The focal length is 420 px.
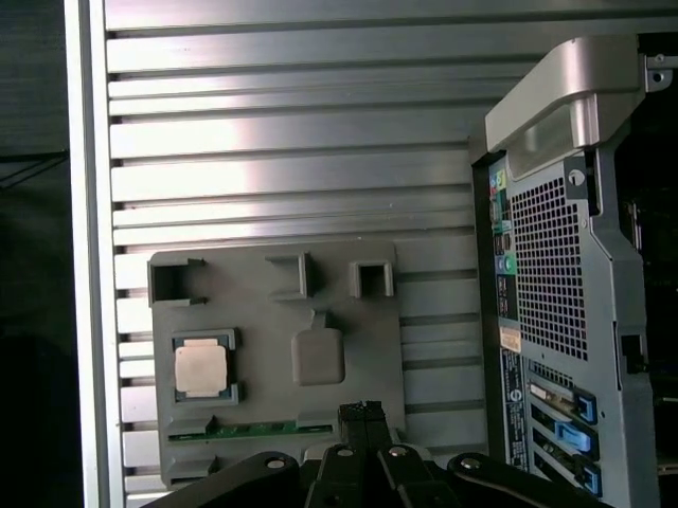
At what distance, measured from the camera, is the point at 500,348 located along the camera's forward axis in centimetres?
36.6

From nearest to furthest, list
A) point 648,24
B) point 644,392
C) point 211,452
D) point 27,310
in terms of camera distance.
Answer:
1. point 644,392
2. point 211,452
3. point 648,24
4. point 27,310

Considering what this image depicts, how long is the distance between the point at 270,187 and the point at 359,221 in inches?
3.42

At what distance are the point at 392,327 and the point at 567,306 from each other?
0.505ft

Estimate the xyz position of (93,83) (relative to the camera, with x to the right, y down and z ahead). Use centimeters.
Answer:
(-22.5, -16.2, 38.4)

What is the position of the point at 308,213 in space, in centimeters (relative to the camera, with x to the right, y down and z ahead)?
(-2.6, -4.1, 38.4)

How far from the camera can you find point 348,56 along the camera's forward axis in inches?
15.32

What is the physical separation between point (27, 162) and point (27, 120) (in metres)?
0.211

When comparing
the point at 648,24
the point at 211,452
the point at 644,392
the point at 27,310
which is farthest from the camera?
the point at 27,310

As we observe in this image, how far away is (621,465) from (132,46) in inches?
19.11

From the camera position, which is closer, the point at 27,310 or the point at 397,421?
the point at 397,421

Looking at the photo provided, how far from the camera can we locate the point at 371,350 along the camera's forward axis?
375mm

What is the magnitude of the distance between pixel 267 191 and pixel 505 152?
0.673 feet

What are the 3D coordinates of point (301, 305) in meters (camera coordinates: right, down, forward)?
(-0.032, 0.042, 0.374)

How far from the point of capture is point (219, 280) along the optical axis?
14.74 inches

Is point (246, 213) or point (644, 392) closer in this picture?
point (644, 392)

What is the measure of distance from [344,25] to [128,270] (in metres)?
0.301

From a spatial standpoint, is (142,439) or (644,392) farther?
(142,439)

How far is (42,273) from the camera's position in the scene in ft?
3.992

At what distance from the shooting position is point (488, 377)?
1.201ft

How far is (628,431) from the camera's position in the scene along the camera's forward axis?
212 mm

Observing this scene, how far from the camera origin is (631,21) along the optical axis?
1.295 ft

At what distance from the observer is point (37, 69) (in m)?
1.249
